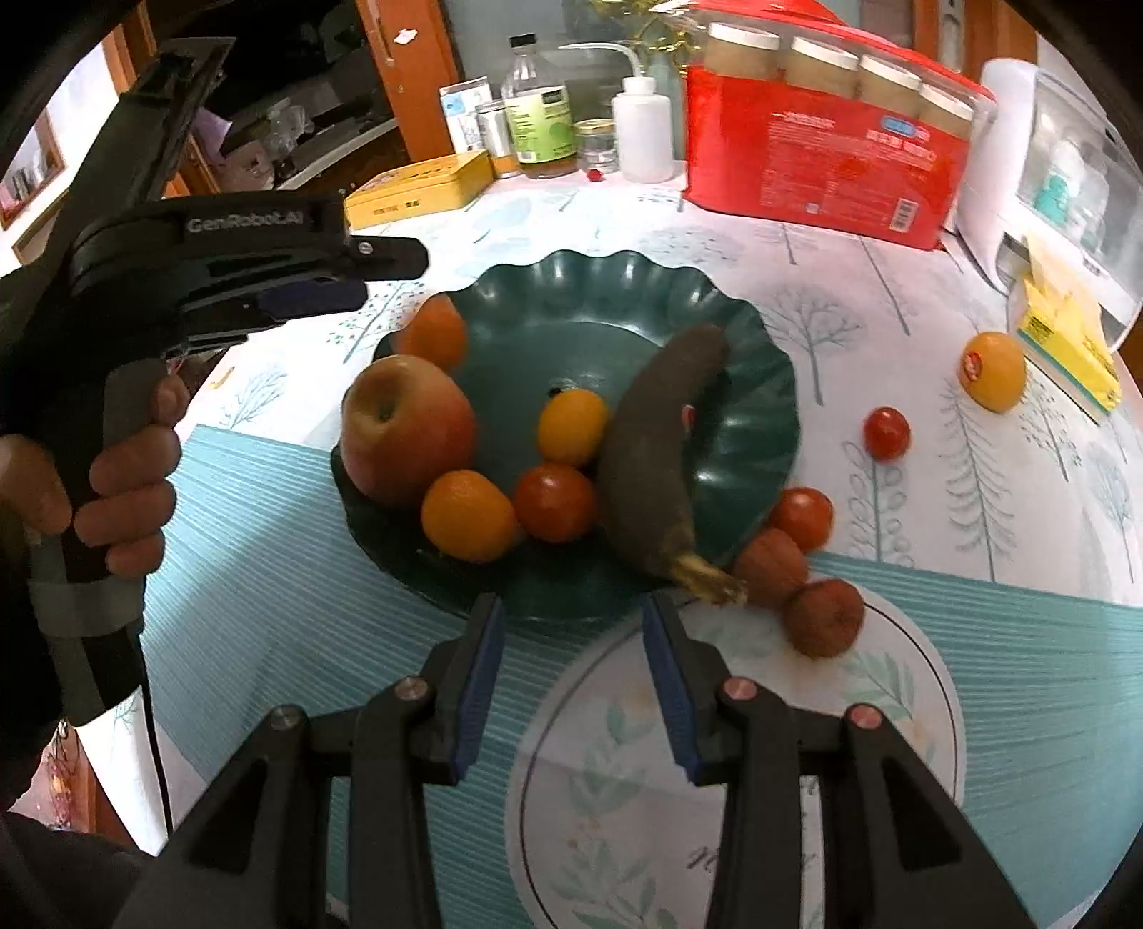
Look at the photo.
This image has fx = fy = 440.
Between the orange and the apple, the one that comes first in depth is the apple.
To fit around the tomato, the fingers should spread 1.3 inches.
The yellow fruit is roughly 1.1 inches across.
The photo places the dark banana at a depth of 6.5 inches.
